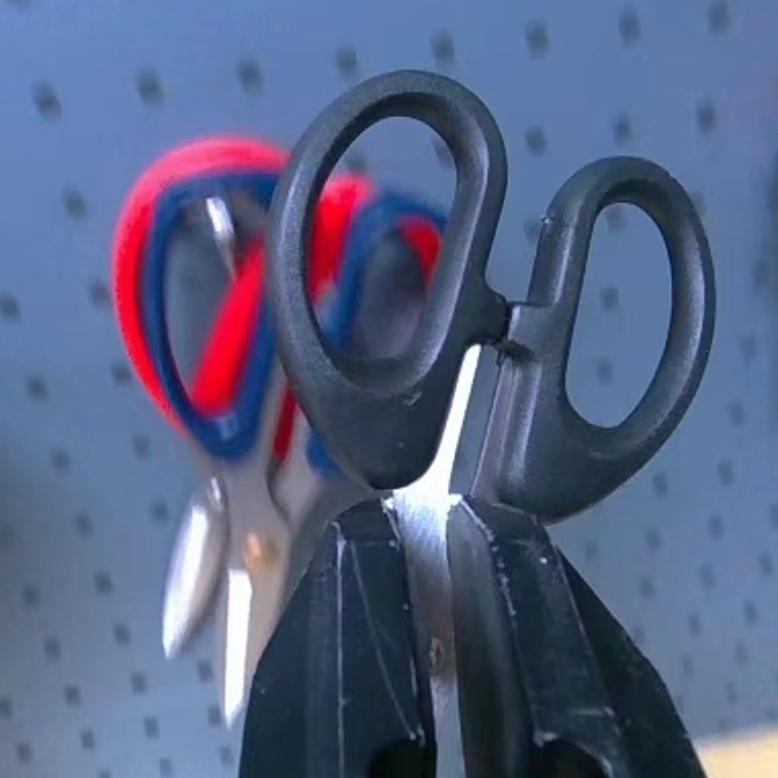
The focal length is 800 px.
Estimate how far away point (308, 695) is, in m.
0.069
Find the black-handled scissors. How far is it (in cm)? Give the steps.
Position in the image: (549, 463)
Endpoints: (268, 224), (690, 398)
Apparent size = √((690 - 268)² + (398 - 224)²) = 456 px
Real size ≈ 6.5 cm
Distance = focal length · real size / apparent size = 800 · 6.5 / 456 = 11.4 cm
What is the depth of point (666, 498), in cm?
27.9
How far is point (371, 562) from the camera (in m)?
0.084
